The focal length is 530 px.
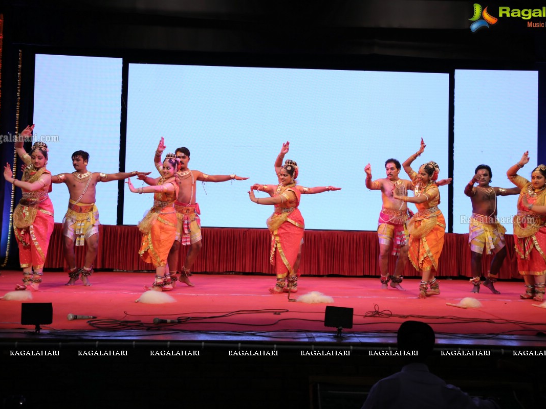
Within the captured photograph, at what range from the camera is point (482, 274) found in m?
8.00

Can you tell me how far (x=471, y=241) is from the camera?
258 inches

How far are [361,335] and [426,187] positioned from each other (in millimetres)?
2999

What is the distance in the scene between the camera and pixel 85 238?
21.2ft

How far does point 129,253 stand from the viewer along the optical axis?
797cm

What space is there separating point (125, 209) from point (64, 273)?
4.17 ft

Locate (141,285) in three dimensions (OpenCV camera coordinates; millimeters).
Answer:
(-1604, 990, 6546)

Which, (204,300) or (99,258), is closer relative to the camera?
(204,300)

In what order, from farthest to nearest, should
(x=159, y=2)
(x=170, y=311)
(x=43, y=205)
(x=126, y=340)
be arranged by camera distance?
(x=159, y=2) > (x=43, y=205) > (x=170, y=311) > (x=126, y=340)

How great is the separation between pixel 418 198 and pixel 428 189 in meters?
0.25

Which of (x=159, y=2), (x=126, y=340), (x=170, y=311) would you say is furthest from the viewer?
(x=159, y=2)

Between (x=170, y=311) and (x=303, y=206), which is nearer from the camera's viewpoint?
(x=170, y=311)

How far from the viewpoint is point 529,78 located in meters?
8.13

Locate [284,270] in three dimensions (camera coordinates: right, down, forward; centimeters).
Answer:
(13, 76, 611)

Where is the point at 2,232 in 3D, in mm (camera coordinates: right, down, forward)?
(-3976, 411, 7944)

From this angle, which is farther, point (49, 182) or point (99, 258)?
point (99, 258)

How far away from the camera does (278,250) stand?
6.11 metres

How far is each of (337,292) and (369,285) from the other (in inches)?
37.3

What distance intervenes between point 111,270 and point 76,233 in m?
1.78

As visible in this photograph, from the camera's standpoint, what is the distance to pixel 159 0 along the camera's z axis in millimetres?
7550

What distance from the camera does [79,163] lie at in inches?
254

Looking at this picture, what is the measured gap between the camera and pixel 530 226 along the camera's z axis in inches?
230

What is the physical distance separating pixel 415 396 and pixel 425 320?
2515 millimetres
